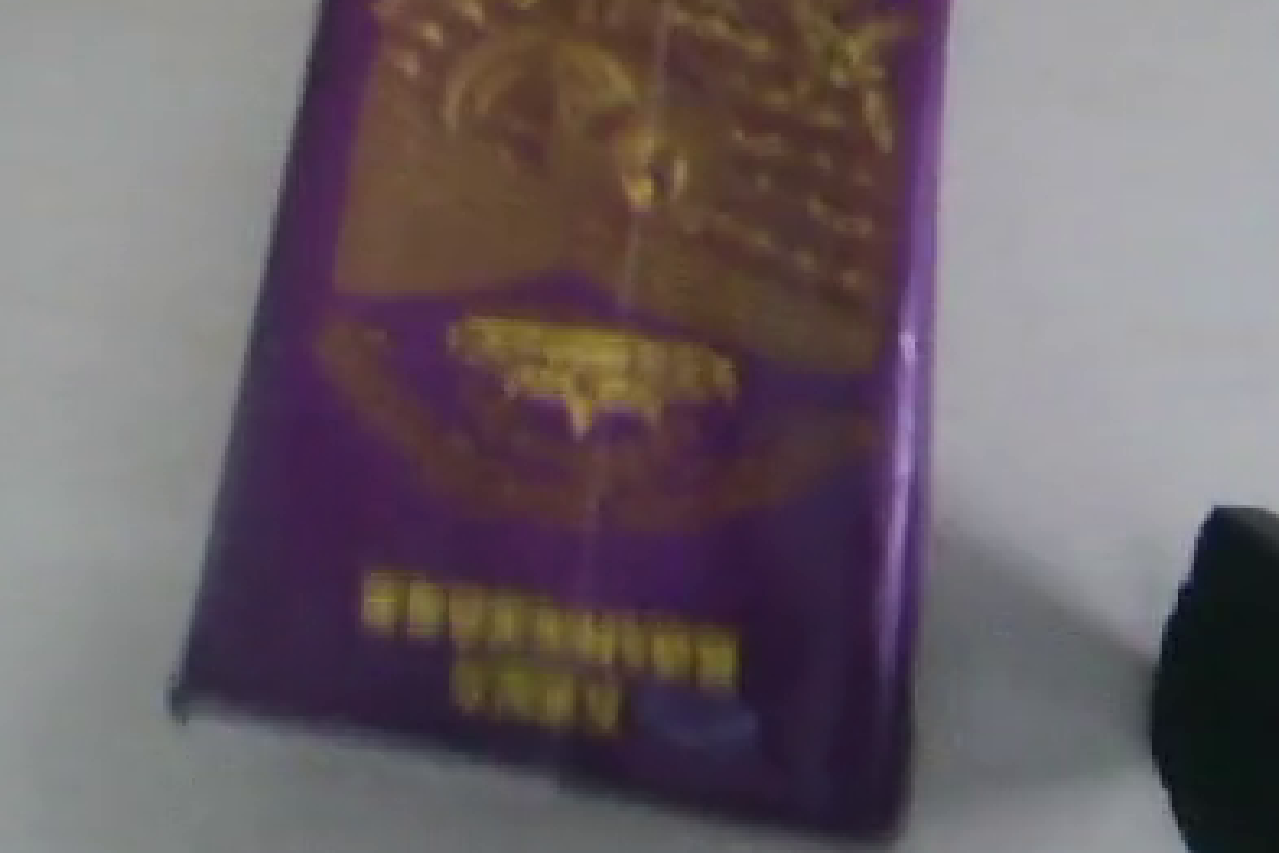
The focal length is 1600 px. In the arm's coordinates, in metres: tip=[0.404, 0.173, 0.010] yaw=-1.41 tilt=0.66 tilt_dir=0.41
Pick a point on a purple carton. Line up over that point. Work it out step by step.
Purple carton: at (619, 203)
Where the gripper would land: (540, 620)
Error right in the image ≈ 0.007 m
Error up in the image ≈ 0.027 m
Image right, in the arm's axes = (cos(yaw), sin(yaw)) = (cos(-1.41), sin(-1.41)) = (0.160, -0.987)
Image up, in the arm's axes = (-sin(yaw), cos(yaw)) = (0.987, 0.160)
Move = error right * image right + error up * image up = 0.007 * (0.160, -0.987) + 0.027 * (0.987, 0.160) = (0.028, -0.003) m
New position = tip + move = (0.404, 0.173) + (0.028, -0.003) = (0.432, 0.170) m
Length of the move = sqrt(0.028^2 + (-0.003)^2) = 0.028 m
Lined up before moving (within 0.02 m)? 0.028 >= 0.02, so no
